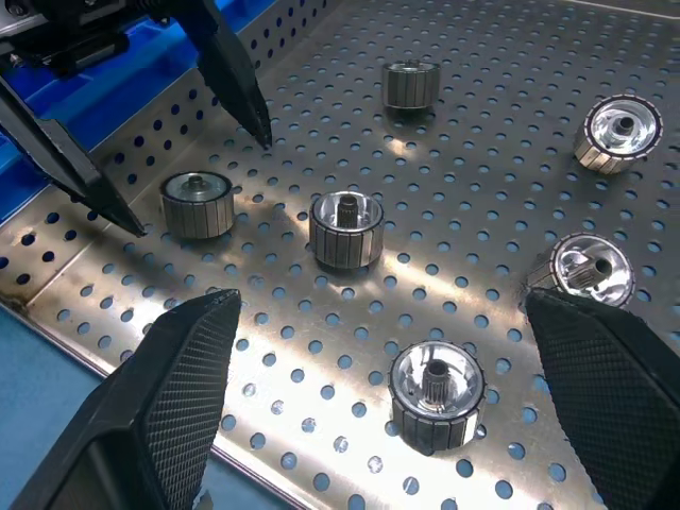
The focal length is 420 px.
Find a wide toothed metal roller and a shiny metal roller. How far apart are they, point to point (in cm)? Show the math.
Wide toothed metal roller: pixel (197, 197), depth ≈ 22.7 cm
Shiny metal roller: pixel (619, 132), depth ≈ 24.0 cm
Offset in the image plane ≈ 24.1 cm
Depth offset = 24.0 - 22.7 = 1.3 cm
Straight-line distance = sqrt(offset in the image plane^2 + depth offset^2) = sqrt(24.1^2 + 1.3^2) = 24.1 cm
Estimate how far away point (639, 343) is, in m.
0.069
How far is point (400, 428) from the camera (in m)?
0.174
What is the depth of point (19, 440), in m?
0.193
